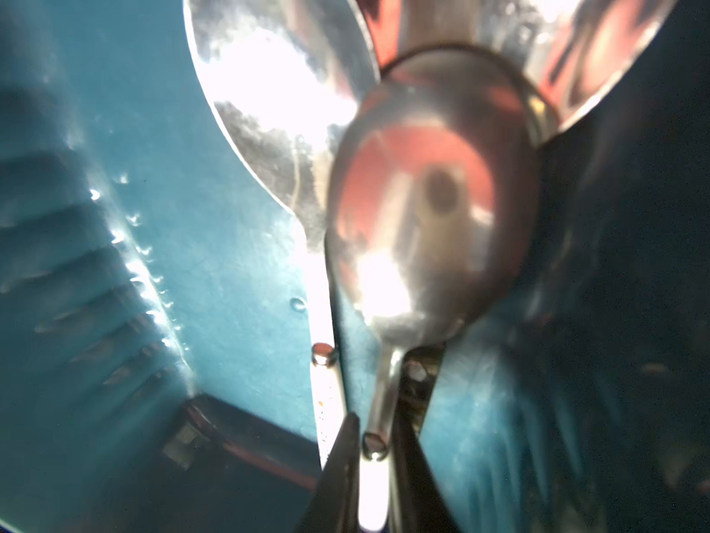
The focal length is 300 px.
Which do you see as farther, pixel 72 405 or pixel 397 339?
pixel 72 405

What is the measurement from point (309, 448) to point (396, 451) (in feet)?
0.290

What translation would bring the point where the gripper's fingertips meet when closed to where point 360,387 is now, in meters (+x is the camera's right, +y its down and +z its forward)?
(-0.005, -0.008, 0.014)

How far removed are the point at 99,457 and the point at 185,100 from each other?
0.426 feet

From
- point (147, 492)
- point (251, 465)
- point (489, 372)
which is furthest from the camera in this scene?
point (251, 465)

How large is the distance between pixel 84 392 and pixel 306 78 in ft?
0.430

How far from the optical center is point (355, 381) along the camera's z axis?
0.356 feet

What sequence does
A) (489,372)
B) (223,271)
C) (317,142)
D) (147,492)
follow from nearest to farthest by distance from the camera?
(317,142) < (489,372) < (223,271) < (147,492)

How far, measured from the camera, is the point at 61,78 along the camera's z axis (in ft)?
0.277

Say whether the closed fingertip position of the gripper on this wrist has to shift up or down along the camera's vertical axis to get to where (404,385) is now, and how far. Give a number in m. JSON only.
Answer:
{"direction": "up", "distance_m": 0.017}

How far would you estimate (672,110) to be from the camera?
1.73 inches

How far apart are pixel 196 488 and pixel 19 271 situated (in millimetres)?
123

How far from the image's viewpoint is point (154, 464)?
0.144 meters

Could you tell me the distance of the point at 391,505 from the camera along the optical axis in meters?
0.076

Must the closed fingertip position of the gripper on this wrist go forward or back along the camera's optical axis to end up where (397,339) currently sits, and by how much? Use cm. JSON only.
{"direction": "back", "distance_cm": 3.4}

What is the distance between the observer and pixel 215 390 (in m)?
0.153

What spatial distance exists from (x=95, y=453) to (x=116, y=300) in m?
0.055

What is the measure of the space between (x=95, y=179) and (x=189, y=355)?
0.077m

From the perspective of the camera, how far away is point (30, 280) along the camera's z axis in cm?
9.8

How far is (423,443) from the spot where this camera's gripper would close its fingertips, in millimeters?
27

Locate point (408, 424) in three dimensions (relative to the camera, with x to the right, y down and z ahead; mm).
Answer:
(16, 42, 86)

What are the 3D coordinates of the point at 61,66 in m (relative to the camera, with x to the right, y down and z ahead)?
(-0.077, -0.049, 0.083)

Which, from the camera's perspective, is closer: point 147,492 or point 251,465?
point 147,492

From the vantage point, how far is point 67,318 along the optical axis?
0.108m

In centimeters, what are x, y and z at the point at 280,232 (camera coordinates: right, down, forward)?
(-2.1, -0.9, 8.7)

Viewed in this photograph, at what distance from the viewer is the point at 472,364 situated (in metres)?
0.085

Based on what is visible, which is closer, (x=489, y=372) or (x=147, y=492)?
(x=489, y=372)
